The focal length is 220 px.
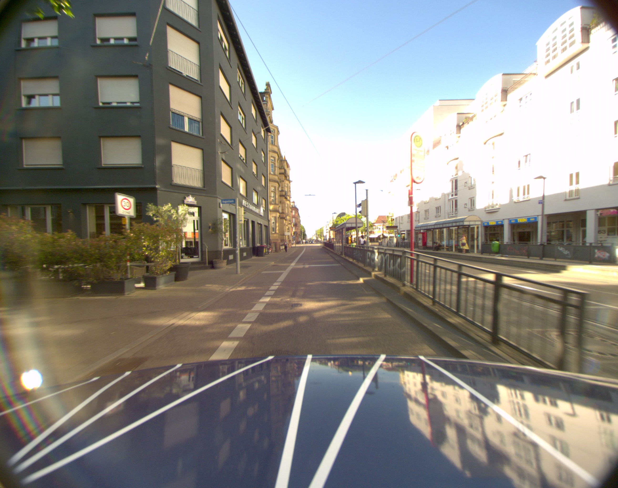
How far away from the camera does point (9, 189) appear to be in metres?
10.0

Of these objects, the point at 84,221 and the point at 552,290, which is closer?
the point at 552,290

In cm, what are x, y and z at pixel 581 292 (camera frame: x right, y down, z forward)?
(792, 136, 634)

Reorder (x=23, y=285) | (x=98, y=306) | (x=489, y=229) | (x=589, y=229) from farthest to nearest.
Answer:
(x=489, y=229)
(x=589, y=229)
(x=23, y=285)
(x=98, y=306)

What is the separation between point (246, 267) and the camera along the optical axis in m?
13.2

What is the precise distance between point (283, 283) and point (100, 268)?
18.2ft

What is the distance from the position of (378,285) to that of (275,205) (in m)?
23.4

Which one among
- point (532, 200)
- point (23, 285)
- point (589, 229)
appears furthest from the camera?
point (532, 200)

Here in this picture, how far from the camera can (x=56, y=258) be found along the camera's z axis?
19.2ft

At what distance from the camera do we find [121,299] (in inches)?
246

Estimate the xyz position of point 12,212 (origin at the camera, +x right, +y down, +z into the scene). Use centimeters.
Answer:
(-1436, -165, 1046)

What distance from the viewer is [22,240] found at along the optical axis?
5.98m

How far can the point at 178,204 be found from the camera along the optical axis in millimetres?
10659

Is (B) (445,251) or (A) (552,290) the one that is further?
(B) (445,251)

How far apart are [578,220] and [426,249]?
38.9 ft

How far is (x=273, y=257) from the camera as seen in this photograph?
831 inches

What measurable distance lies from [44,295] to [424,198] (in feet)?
143

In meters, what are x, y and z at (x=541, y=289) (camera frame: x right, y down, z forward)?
(7.29, 1.35, 6.85)

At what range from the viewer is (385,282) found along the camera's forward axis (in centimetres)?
685

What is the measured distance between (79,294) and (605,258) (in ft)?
64.7

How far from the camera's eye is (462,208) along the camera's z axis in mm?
28822

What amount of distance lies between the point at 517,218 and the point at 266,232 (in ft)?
86.3

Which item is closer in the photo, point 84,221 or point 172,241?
point 172,241
